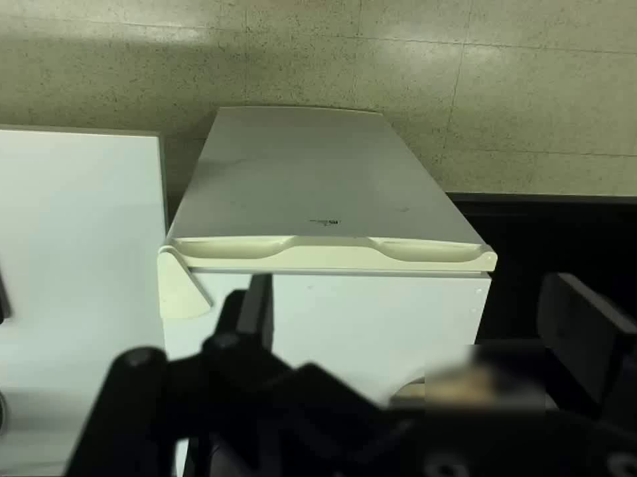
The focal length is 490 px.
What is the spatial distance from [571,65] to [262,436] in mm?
1527

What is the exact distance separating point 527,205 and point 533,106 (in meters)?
0.285

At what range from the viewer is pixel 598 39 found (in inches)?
52.07

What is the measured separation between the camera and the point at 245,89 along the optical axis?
4.364ft

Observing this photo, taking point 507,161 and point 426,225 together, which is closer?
point 426,225

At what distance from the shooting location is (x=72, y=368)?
3.046 ft

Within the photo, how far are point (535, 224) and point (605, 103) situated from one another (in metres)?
0.396

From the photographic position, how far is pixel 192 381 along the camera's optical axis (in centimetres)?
11.2

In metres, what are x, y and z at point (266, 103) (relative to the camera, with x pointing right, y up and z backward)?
(-0.145, 0.377, -1.352)

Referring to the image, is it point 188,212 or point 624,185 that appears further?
point 624,185

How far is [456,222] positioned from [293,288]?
27.5cm

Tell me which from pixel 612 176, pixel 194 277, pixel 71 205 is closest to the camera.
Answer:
pixel 194 277

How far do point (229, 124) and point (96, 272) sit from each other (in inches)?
20.73

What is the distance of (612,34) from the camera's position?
1320 mm

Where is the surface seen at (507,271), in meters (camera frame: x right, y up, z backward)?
(0.574, -0.102, -1.479)

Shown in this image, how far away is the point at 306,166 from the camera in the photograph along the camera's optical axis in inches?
37.56

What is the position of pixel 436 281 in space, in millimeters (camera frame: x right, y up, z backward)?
(168, -61, -696)

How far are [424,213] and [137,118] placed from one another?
0.934 meters

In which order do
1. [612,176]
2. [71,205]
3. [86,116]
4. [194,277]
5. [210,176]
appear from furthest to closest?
[612,176] > [86,116] > [210,176] > [71,205] > [194,277]

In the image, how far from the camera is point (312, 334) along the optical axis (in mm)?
739

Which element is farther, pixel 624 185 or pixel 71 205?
pixel 624 185

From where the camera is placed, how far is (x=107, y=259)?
0.827 m

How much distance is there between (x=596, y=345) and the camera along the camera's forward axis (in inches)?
5.11
